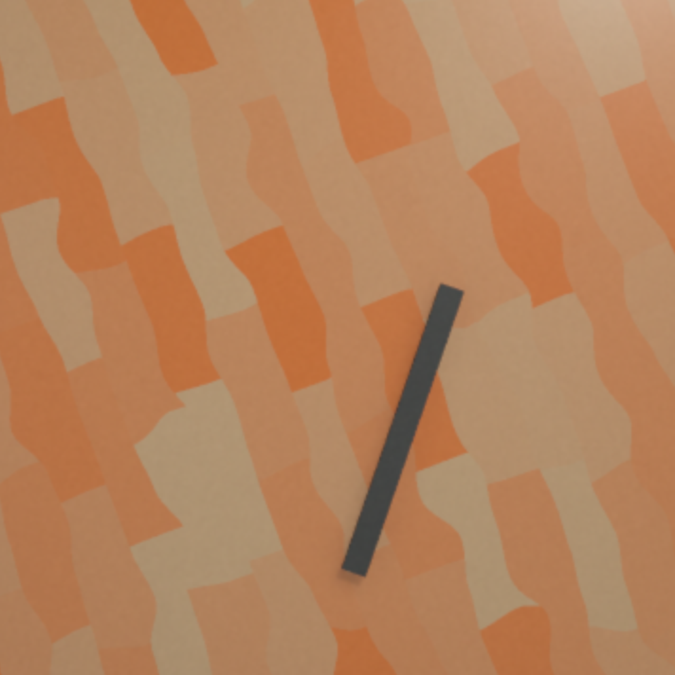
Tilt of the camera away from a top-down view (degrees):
8
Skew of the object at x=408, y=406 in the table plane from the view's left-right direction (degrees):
71
